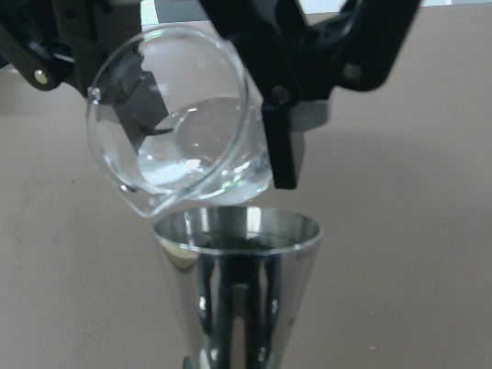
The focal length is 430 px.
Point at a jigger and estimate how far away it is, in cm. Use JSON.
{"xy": [238, 262], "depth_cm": 10.0}
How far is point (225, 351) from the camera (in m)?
0.112
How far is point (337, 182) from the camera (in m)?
0.419
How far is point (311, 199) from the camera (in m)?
0.399
